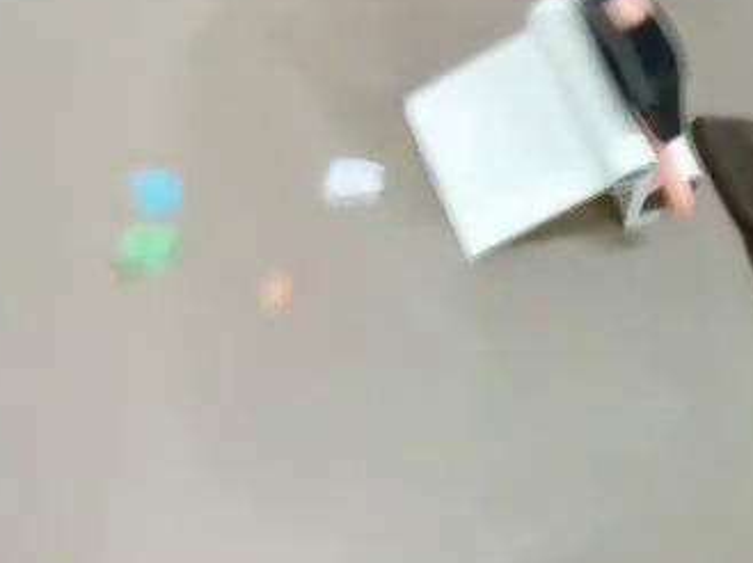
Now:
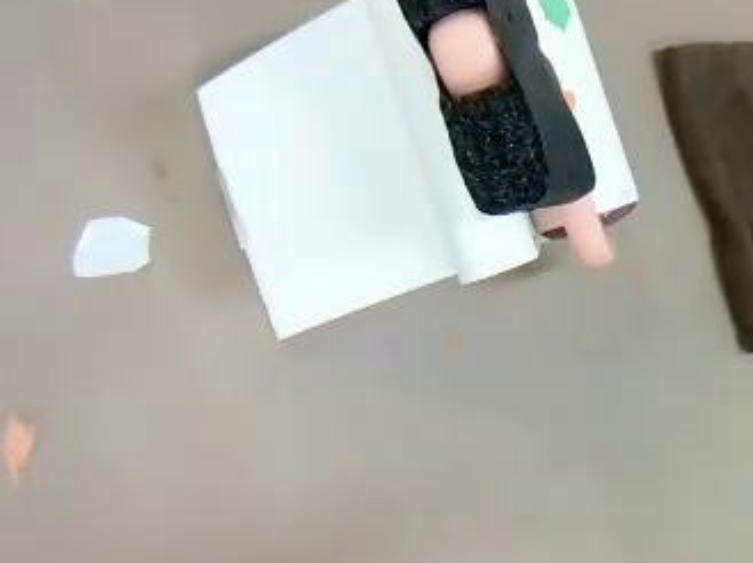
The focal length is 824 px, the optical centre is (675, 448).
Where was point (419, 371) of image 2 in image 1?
[560, 297]
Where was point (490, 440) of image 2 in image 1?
[611, 351]
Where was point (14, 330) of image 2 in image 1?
[278, 221]
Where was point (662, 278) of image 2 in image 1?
[714, 263]
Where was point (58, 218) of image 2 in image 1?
[312, 160]
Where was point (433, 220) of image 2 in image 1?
[585, 155]
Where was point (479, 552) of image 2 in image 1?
[610, 431]
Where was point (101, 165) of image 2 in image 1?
[341, 135]
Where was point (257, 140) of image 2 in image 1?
[452, 127]
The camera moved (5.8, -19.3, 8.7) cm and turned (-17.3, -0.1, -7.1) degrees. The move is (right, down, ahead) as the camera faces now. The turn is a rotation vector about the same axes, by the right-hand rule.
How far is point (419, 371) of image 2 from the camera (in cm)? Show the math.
In image 1: (560, 297)
Lens distortion: too large to triangulate
Depth ≈ 32.2 cm
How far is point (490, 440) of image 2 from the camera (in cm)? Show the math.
In image 1: (611, 351)
Lens distortion: small
Corrected for the turn = (611, 351) rotated by (17.3, 0.1, 7.1) degrees = (637, 74)
Parallax in y = 74 - 440 = -366 px
Pixels from centre = 74 - 448 = -374 px
Depth = (focal length × move down - pixels from centre × move ahead) / parallax = (824 × (-19.3) - (-374) × 8.7) / (-366) = (-15903.2 - (-3253.8)) / (-366) = -12649.4 / (-366) = 34.6 cm
